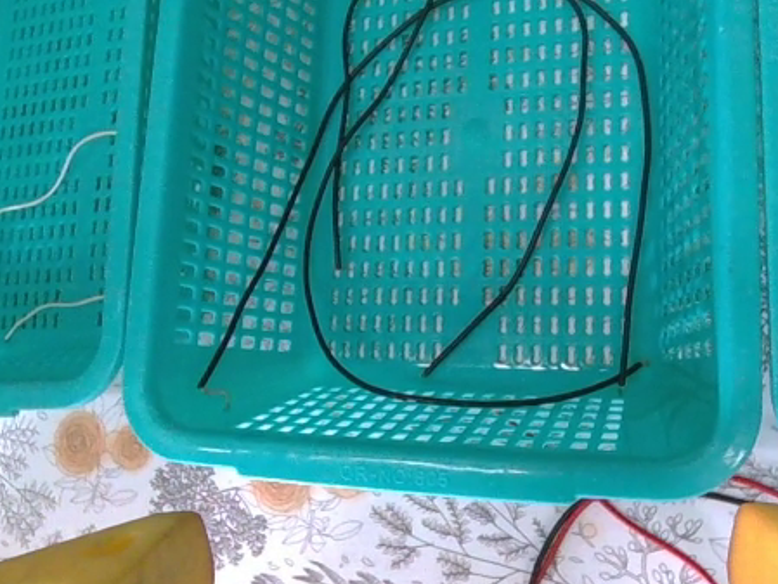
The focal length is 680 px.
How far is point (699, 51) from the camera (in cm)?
27.2
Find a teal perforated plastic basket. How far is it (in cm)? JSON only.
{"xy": [451, 170], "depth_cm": 38.1}
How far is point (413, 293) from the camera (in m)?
0.377
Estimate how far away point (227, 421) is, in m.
0.302
